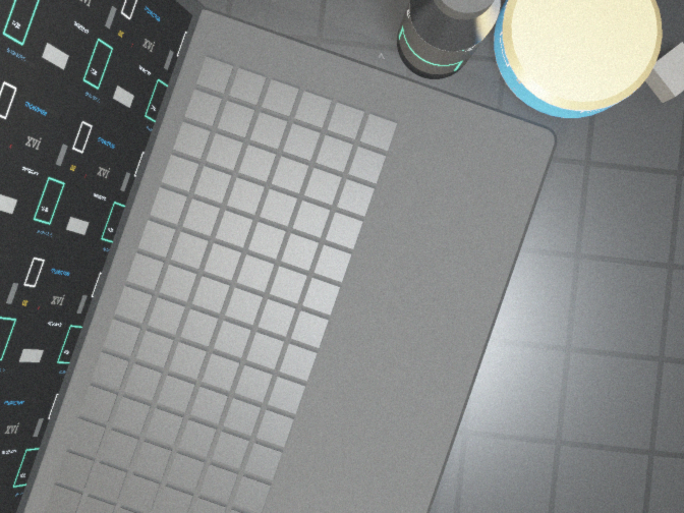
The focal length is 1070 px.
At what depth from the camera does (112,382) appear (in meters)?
0.580

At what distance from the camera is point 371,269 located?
587mm

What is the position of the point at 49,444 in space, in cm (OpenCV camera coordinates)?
(-15.9, 10.2, 57.9)

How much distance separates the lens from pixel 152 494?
1.900 feet

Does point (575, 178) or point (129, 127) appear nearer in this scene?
point (129, 127)

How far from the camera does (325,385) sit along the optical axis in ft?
1.918

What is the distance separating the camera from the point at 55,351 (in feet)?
1.816

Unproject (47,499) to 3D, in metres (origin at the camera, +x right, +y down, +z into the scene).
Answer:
(-0.160, 0.132, 0.578)

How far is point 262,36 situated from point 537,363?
9.33 inches

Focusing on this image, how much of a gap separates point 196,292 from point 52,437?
11.1cm

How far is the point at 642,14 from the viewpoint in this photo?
0.571 metres

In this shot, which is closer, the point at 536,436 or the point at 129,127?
the point at 129,127

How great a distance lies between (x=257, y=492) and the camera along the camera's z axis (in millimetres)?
581

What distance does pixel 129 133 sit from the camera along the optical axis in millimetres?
554

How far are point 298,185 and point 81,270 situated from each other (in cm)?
12.5

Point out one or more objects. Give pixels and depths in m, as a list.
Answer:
- laptop [174, 269]: 0.582 m
- block [674, 72]: 0.585 m

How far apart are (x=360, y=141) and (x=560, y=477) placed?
0.217m
